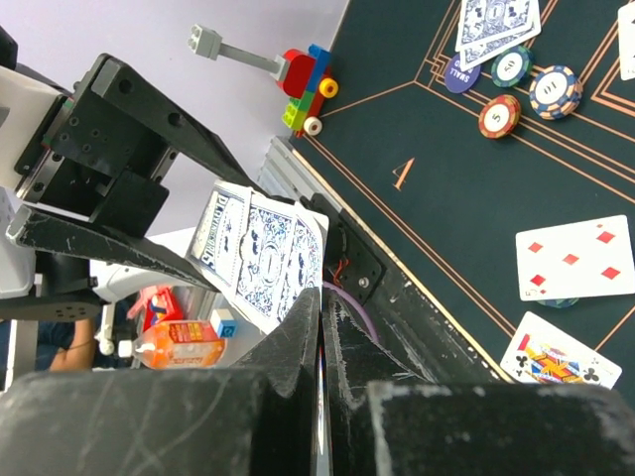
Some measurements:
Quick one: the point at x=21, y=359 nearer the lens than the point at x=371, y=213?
No.

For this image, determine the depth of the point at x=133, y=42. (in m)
0.627 m.

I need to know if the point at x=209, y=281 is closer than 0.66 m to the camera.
Yes.

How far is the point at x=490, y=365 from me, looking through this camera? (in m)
0.423 m.

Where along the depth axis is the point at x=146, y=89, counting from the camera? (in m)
0.239 m.

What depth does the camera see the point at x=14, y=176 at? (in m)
0.234 m.

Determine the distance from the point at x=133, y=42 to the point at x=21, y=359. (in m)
0.916 m.

